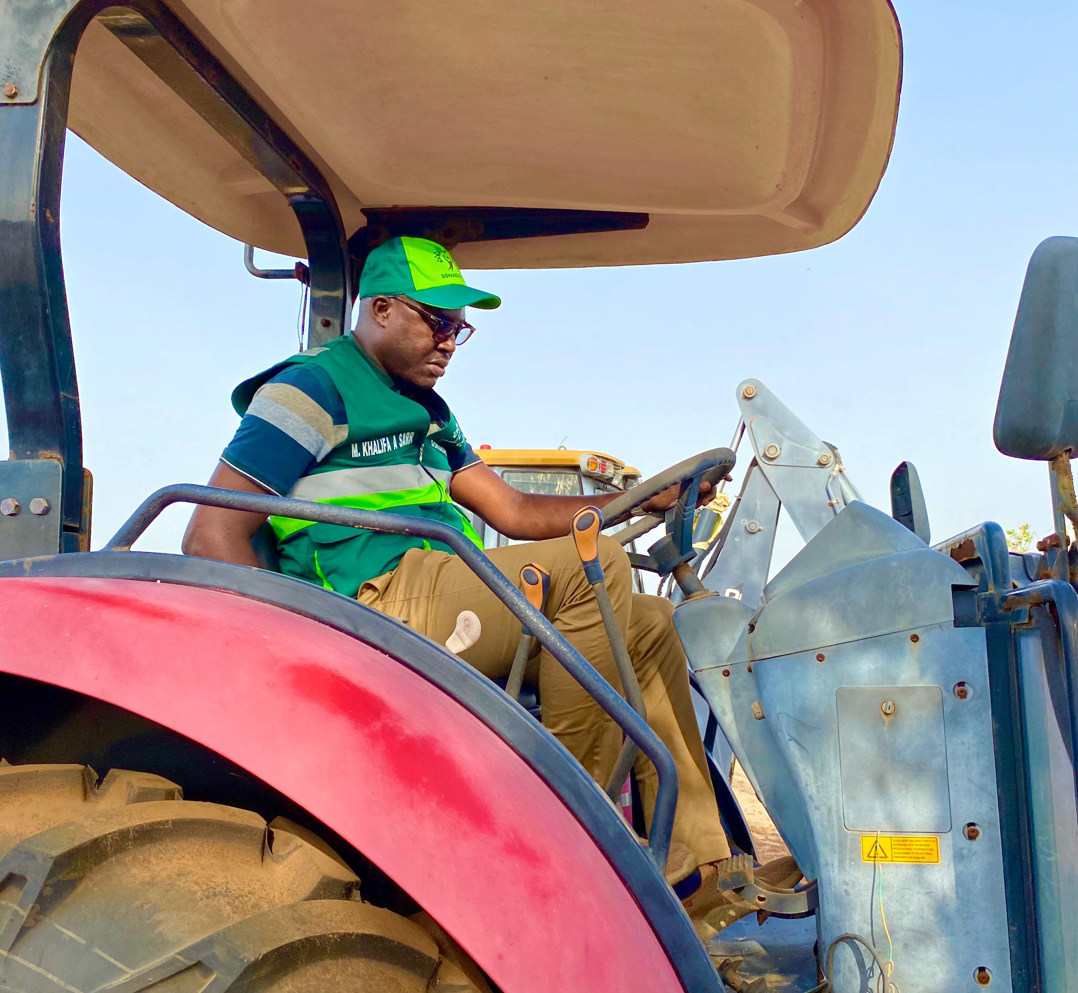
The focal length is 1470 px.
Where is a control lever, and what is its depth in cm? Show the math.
Pixel: (613, 634)
Edges: (585, 507), (616, 800)
Apparent size = sqrt((616 - 585)**2 + (800 - 507)**2) = 295 px
Actual size ~ 44.7 cm
Depth = focal length * actual size / apparent size = 1470 * 44.7 / 295 = 222.7 cm
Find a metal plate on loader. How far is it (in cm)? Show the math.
Pixel: (892, 759)
Edges: (883, 686), (903, 830)
Apparent size = sqrt((903 - 883)**2 + (830 - 686)**2) = 145 px
Actual size ~ 22.1 cm
Depth = focal length * actual size / apparent size = 1470 * 22.1 / 145 = 224.0 cm
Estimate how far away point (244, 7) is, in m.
2.265
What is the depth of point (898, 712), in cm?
224.6
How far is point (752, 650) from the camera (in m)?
2.423
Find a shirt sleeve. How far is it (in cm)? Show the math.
Pixel: (288, 429)
Edges: (247, 477), (329, 378)
Apparent size = sqrt((329 - 247)**2 + (477 - 378)**2) = 129 px
Actual size ~ 22.3 cm
Depth = focal length * actual size / apparent size = 1470 * 22.3 / 129 = 254.1 cm
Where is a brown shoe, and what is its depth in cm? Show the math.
Pixel: (724, 885)
Edges: (689, 913), (792, 858)
Apparent size = sqrt((792 - 689)**2 + (913 - 858)**2) = 117 px
Actual size ~ 19.8 cm
Depth = focal length * actual size / apparent size = 1470 * 19.8 / 117 = 248.8 cm
